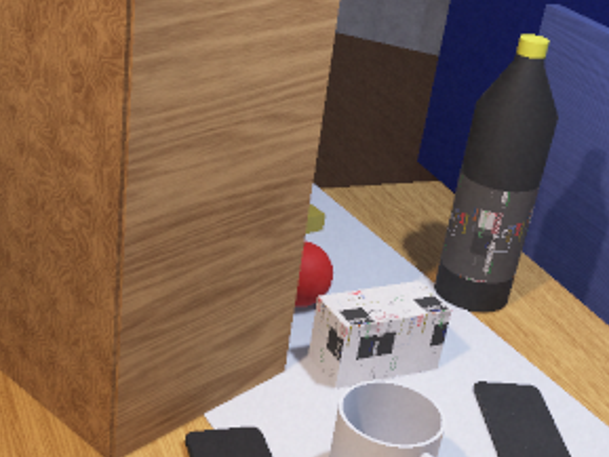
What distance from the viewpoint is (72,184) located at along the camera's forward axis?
774mm

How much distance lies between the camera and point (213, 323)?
0.885 metres

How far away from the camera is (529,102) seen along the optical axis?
41.96 inches

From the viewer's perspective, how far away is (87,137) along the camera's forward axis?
0.744 meters

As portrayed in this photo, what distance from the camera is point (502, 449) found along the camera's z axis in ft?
3.061

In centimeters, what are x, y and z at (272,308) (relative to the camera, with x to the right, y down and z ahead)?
(-3.0, 7.7, 94.8)

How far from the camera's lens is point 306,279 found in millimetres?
1086

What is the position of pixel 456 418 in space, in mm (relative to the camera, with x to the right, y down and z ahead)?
(149, 187, 981)

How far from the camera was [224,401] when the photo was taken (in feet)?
3.112

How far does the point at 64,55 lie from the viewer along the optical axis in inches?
28.96

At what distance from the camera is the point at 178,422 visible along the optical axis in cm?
90.4

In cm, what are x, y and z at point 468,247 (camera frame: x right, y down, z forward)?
(18.5, 2.2, 113.9)
